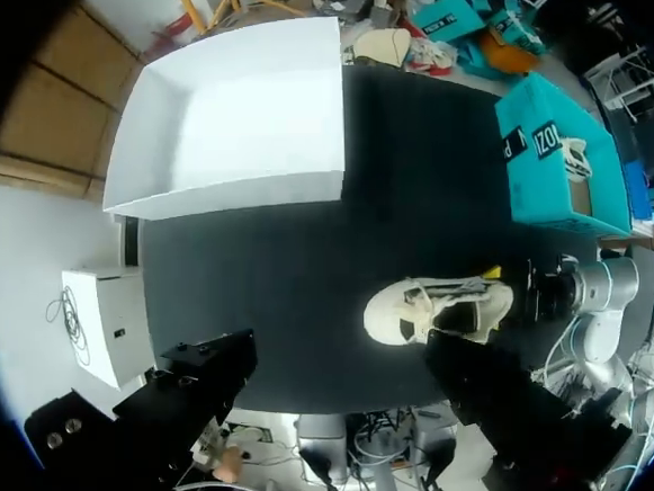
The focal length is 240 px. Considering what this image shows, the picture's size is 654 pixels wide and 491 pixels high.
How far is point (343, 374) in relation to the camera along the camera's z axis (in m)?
0.369

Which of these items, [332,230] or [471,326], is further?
[332,230]

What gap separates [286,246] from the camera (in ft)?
1.235

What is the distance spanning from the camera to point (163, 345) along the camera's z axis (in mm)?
377

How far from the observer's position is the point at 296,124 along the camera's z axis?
0.379m

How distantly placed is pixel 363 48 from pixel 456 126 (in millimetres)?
1128

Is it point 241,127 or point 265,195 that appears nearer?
point 265,195

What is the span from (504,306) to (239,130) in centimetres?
57.8

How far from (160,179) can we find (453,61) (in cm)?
172.8

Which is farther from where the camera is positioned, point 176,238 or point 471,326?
point 176,238

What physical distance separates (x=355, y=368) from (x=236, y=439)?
1322 millimetres

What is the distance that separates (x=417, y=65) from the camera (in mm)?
1065

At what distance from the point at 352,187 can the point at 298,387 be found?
1.188 feet

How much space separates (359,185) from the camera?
0.376 m

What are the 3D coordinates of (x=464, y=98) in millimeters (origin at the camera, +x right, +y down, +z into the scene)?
(291, -321, 376)

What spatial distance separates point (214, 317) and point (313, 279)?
0.637 ft

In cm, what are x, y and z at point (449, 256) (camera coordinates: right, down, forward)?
(21.1, 1.8, 37.0)

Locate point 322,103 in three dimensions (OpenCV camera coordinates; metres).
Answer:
(-0.011, -0.260, 0.378)

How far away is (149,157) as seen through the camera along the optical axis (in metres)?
0.345

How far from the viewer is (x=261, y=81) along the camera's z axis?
382 mm

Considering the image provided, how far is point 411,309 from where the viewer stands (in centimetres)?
30.4
